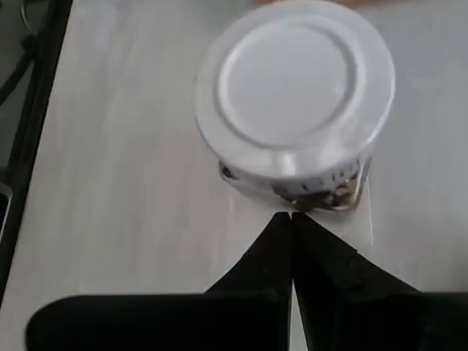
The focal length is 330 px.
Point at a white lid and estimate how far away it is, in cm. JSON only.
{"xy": [295, 82], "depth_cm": 7.4}
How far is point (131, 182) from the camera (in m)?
0.20
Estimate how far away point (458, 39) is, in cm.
18.1
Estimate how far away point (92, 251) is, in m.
0.19
